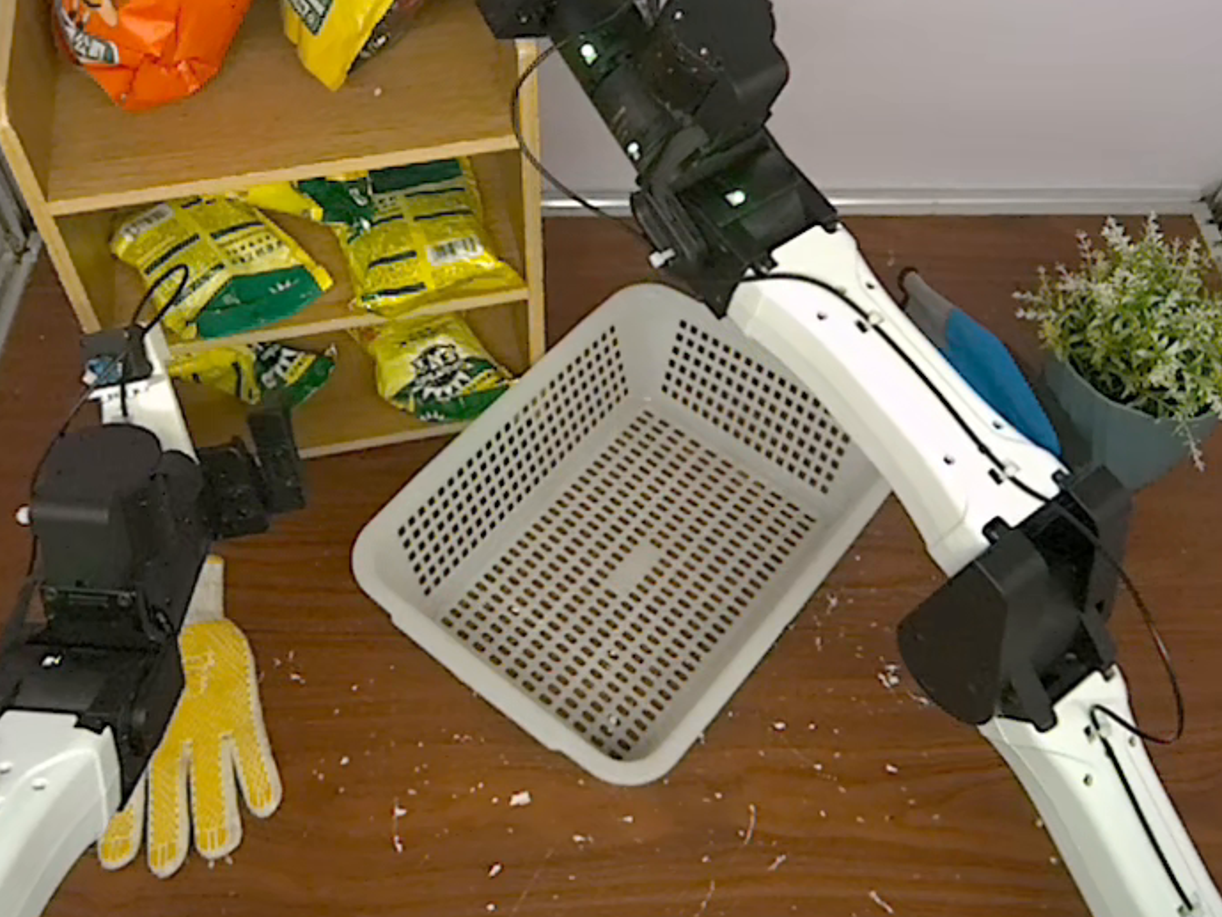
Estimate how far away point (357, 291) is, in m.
0.931
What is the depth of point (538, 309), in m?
0.969
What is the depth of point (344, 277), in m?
0.951
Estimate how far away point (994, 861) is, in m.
0.846
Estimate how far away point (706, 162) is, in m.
0.679
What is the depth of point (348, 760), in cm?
89.9
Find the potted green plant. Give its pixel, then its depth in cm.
(1148, 346), 91.4 cm
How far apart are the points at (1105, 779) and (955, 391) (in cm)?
21.1
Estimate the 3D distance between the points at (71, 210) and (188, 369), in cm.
26.2
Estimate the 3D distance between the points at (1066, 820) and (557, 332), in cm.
49.4
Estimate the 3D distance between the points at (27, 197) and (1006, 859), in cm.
75.9
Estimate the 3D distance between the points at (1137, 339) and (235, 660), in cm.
69.0
